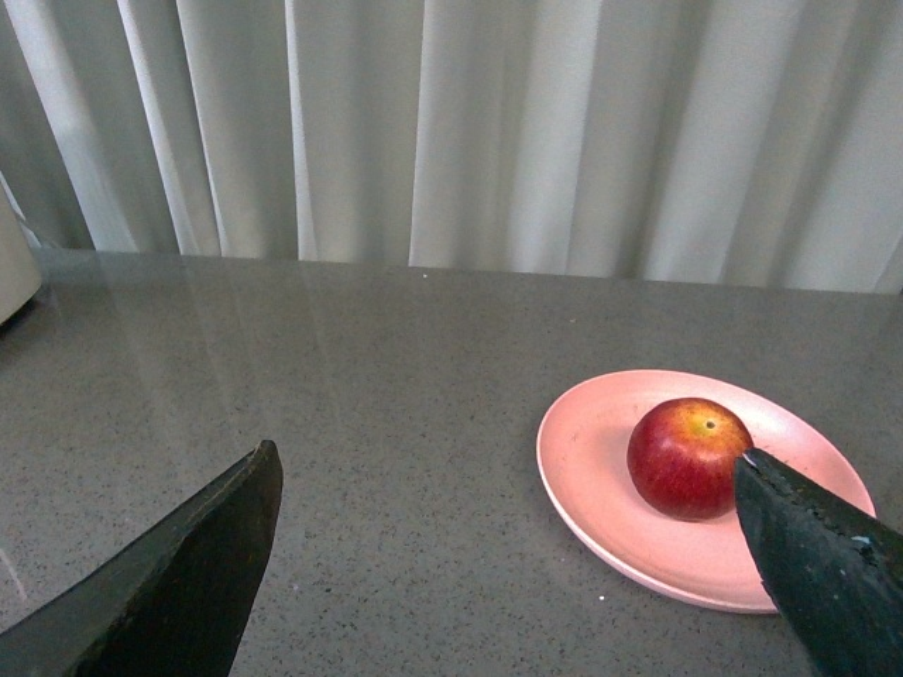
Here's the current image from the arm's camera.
fingertips—the plate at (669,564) distance (inches)? -> The gap is 12.1 inches.
Tell me whether the apple is left or right of the end effector. -> The answer is right.
In the direction the gripper is pointing, how far off is the apple (inches)? -> I'd say 7.8 inches.
